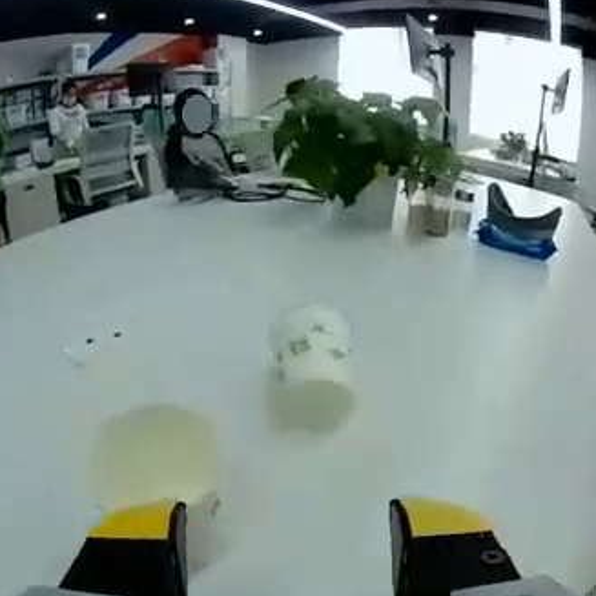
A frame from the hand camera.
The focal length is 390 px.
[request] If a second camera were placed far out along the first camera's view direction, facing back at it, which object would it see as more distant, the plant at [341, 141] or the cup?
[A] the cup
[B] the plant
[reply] [A] the cup
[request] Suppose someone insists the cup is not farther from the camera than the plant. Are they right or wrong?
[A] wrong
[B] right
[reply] [B] right
